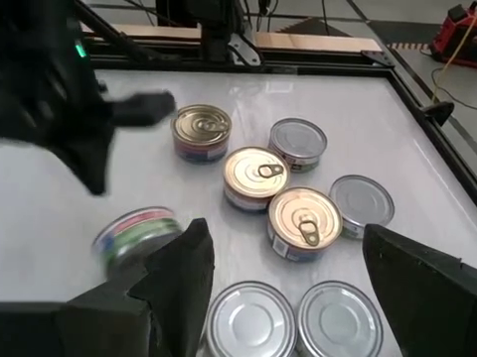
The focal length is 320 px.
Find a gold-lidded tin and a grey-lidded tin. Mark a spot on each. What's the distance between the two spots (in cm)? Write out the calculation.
Gold-lidded tin: pixel (304, 217), depth ≈ 37.2 cm
Grey-lidded tin: pixel (340, 327), depth ≈ 30.8 cm
Offset across the image ≈ 10.2 cm
Depth offset = 37.2 - 30.8 = 6.4 cm
Distance = √(offset across the image² + depth offset²) = √(10.2² + 6.4²) = 12.0 cm
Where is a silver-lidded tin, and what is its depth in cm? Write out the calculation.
Location: (298, 142)
Edge pixels: (278, 121), (318, 163)
Span in the image = √((318 - 278)² + (163 - 121)²) = 58 px
True span ≈ 8.8 cm
Distance from the camera = focal length · true span / span in the image = 320 · 8.8 / 58 = 48.6 cm
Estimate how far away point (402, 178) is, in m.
0.496
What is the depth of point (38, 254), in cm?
34.4
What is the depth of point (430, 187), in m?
0.490
